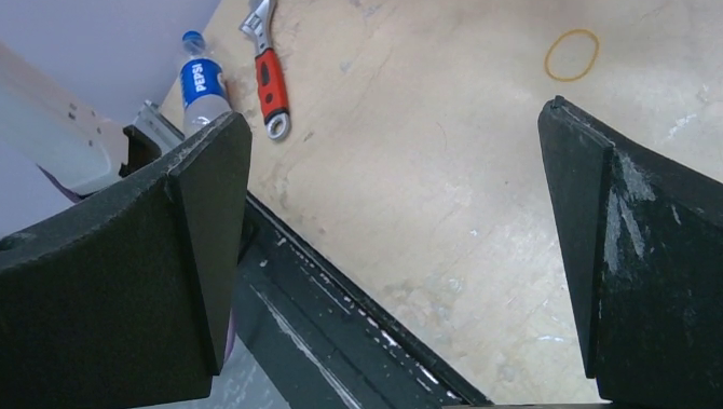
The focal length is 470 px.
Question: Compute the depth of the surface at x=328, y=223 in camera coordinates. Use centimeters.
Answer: 46.3 cm

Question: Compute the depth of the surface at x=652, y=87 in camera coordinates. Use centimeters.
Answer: 33.1 cm

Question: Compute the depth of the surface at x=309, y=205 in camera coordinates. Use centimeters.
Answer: 48.7 cm

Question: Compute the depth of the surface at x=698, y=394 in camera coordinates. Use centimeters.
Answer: 7.2 cm

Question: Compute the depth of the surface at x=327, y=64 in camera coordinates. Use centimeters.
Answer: 54.8 cm

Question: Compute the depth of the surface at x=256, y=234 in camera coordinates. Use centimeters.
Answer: 51.5 cm

